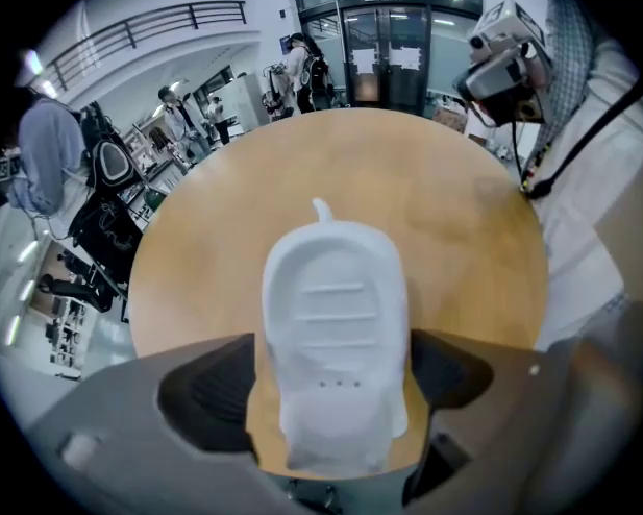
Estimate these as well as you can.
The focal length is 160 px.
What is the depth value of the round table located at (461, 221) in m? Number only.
0.166
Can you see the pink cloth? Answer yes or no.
No.
